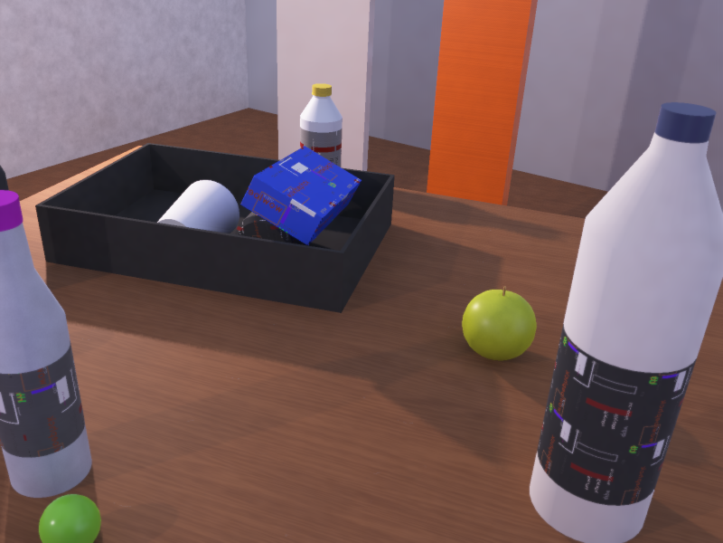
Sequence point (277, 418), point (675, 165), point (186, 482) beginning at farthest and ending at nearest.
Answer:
point (277, 418) → point (186, 482) → point (675, 165)

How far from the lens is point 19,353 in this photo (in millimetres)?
473

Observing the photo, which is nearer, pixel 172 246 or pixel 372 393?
pixel 372 393

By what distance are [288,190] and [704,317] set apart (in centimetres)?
47.6

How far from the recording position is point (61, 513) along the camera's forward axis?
471 millimetres

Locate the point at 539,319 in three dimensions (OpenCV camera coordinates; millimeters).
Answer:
(201, 55, 793)

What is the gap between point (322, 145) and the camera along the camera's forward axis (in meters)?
1.08

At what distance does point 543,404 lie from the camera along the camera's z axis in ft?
2.16

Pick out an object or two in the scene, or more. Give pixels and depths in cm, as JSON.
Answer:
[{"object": "box", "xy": [301, 194], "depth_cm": 79.8}, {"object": "bottle", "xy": [322, 125], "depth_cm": 107.0}, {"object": "ball", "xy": [70, 520], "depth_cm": 46.9}]

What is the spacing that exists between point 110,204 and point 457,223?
0.49 m

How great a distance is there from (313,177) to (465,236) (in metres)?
0.25

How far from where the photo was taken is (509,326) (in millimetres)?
679

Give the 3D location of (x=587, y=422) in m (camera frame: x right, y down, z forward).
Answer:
(0.153, 0.102, 0.474)

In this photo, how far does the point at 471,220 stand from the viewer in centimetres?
103.6

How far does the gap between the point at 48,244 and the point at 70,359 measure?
39.3cm

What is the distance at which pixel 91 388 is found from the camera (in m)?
0.65

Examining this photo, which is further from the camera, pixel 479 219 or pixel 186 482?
pixel 479 219

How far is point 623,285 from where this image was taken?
42.4 cm
